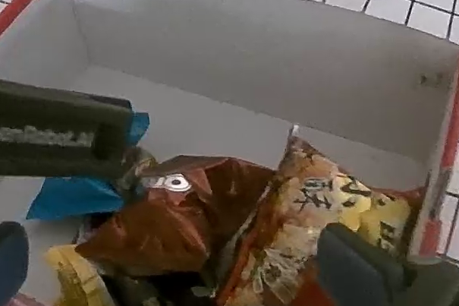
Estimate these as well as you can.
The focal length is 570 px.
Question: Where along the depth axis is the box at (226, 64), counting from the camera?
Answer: ~37 cm

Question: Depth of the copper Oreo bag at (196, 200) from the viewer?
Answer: ~28 cm

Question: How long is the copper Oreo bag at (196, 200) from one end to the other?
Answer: ~8 cm

